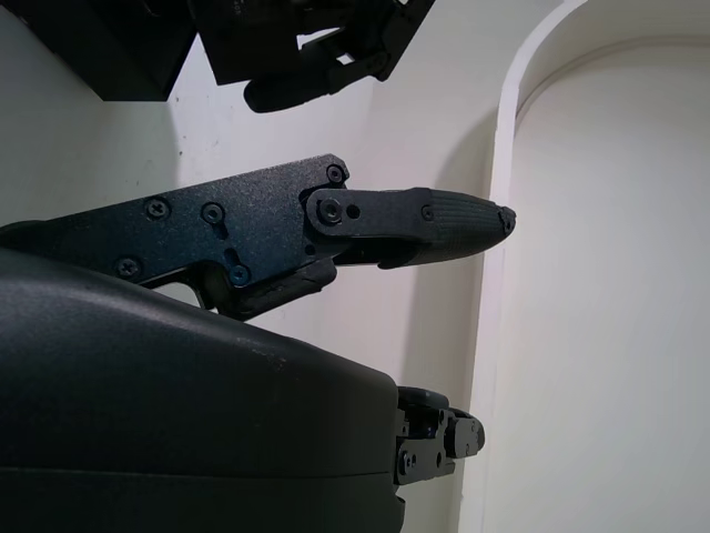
From where the camera sits, does the spot at pixel <680, 333> lie nearer than the spot at pixel <166, 76>?
no
What distance is the spot at pixel <351, 131> from the camera at? In cm, please. No need to be exact. Reply in plain English.
It's about 73 cm away.
How much larger is the depth of the spot at pixel <592, 429> than that of the spot at pixel <144, 188>? In cm, please. No need to be exact. Reply in plain English.
The spot at pixel <592, 429> is farther by 54 cm.
depth from camera for the spot at pixel <517, 137>
In cm, please. No need to be exact. Reply in plain English.
It's 107 cm away.
How far is the spot at pixel <660, 157> from where the picture was taken? In cm, please. No need to be exact. Reply in plain English.
Looks like 99 cm.
